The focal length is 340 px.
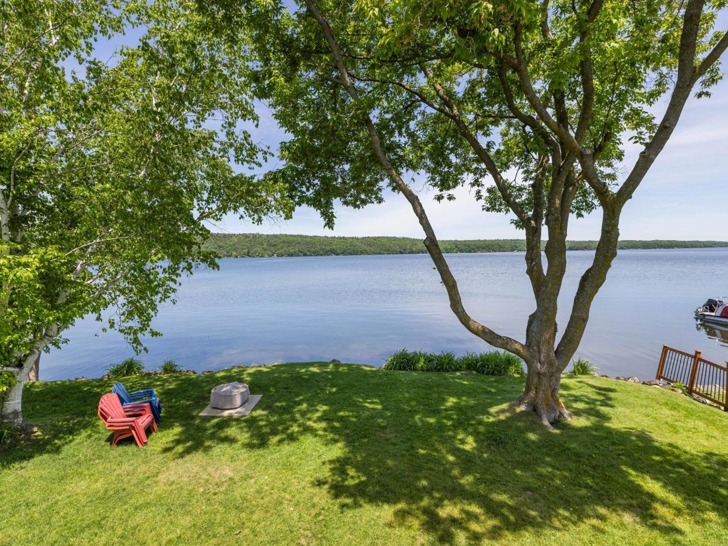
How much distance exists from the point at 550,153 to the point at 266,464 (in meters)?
8.27

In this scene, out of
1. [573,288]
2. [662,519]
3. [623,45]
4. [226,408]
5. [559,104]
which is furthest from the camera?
[573,288]

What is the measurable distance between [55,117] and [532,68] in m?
9.62

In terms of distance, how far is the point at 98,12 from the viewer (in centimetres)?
685

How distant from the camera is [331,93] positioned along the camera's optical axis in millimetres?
8130

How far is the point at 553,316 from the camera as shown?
685cm

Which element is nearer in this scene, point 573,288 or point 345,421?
point 345,421

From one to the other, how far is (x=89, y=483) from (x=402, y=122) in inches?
378

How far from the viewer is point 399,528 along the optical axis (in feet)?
14.3

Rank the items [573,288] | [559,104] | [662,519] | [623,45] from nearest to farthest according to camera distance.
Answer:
[662,519]
[623,45]
[559,104]
[573,288]

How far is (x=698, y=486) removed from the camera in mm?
5135

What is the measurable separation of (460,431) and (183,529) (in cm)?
494

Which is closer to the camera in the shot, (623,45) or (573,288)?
(623,45)

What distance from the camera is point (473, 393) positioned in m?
9.00

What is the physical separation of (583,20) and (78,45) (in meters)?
9.19

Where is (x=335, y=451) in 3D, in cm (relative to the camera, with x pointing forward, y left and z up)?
(616, 52, -327)

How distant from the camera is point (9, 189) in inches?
245

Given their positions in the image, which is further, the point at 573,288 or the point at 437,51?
the point at 573,288

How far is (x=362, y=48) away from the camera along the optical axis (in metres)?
7.88

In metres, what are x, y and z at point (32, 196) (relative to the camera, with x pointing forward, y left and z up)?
(6.58, 6.65, 1.55)

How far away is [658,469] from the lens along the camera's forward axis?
5520 mm

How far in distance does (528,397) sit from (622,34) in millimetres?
7339

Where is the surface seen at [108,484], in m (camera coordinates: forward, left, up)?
(5.22, 4.03, -3.32)
